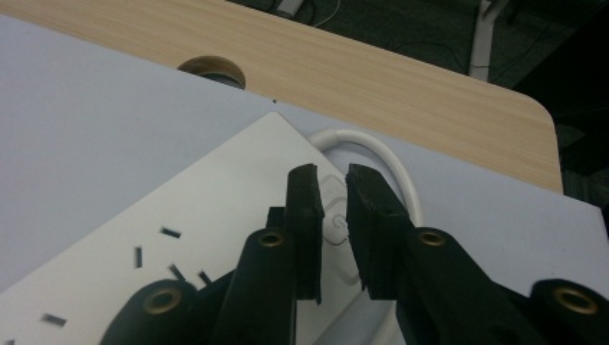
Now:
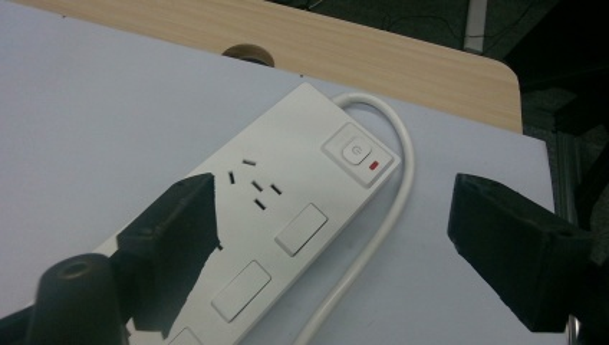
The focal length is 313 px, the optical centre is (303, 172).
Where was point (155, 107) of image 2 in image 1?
[65, 132]
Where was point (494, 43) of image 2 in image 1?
[499, 75]
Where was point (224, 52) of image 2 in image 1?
[183, 64]
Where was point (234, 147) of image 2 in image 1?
[152, 205]
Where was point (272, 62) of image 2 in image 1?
[243, 81]
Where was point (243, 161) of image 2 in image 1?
[161, 230]
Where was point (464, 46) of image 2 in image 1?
[469, 76]
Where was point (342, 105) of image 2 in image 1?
[325, 145]
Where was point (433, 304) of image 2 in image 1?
out of view
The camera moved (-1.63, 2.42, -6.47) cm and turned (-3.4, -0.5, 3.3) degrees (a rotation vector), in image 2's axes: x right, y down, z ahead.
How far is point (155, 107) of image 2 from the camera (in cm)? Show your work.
Match in image 1: (65, 132)
Lens distortion: small
Corrected for the turn = (65, 132) rotated by (3.4, 0.5, -3.3) degrees = (65, 127)
Parallax in x = 65 - 155 = -90 px
Pixels from centre = 65 - 303 = -238 px
Depth = (focal length * move right - pixels from centre * move ahead) / parallax = (313 * (-1.63) - (-238) * (-6.47)) / (-90) = (-510.19 - 1539.86) / (-90) = -2050.05 / (-90) = 22.8 cm
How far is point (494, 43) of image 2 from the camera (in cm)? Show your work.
Match in image 1: (499, 75)
Lens distortion: small
Corrected for the turn = (499, 75) rotated by (3.4, 0.5, -3.3) degrees = (501, 42)
Parallax in x = 501 - 494 = 7 px, too small to triangulate
Estimated depth: about 110.5 cm
